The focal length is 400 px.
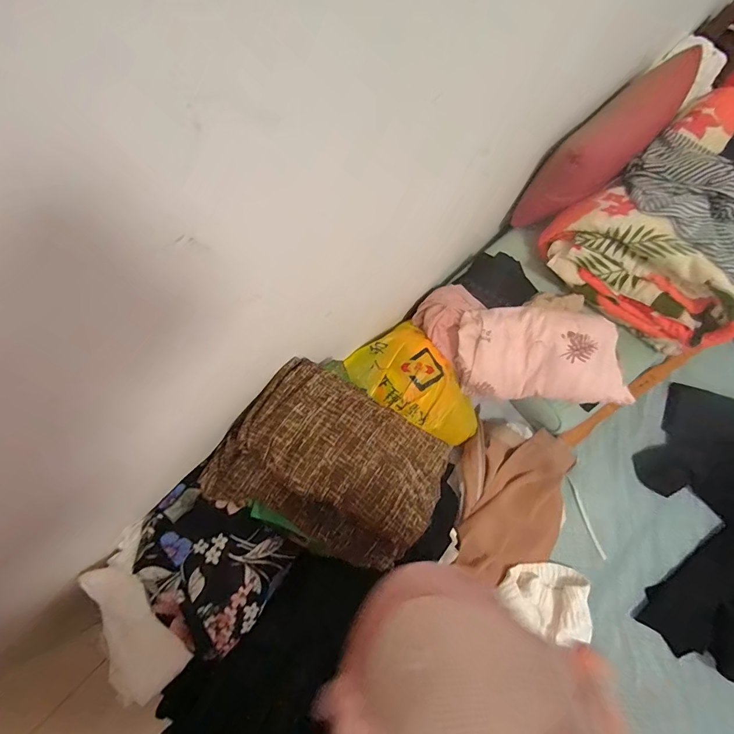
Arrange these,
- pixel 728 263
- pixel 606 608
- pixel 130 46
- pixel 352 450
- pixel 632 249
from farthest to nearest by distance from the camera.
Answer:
pixel 606 608 → pixel 632 249 → pixel 728 263 → pixel 352 450 → pixel 130 46

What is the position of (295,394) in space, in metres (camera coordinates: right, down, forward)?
(-0.085, 0.032, 0.473)

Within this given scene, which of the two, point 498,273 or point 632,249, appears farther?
point 498,273

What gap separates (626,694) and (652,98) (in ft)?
3.549

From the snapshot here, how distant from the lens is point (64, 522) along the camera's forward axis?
438mm

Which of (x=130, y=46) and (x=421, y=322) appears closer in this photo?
(x=130, y=46)

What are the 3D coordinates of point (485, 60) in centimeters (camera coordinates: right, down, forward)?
(16.2, -41.9, 54.6)

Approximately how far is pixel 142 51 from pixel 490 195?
0.589 metres

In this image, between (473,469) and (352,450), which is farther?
(473,469)

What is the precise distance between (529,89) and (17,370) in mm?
740

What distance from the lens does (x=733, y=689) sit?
2.357ft

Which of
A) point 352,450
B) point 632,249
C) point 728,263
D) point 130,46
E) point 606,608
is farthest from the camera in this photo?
point 606,608

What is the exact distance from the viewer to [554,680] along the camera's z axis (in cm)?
19.8

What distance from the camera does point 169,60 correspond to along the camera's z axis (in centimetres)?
31.6

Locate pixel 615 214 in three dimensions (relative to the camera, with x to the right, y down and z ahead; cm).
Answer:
(41.1, -25.1, 65.9)

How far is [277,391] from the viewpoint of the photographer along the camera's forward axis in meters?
0.482

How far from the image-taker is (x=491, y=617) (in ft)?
0.781

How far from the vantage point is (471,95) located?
0.562 metres

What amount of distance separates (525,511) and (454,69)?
70.8 centimetres

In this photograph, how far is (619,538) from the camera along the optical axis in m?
0.785

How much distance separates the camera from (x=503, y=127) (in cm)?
62.9

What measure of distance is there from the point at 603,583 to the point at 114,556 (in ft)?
2.750

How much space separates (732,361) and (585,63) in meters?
0.665
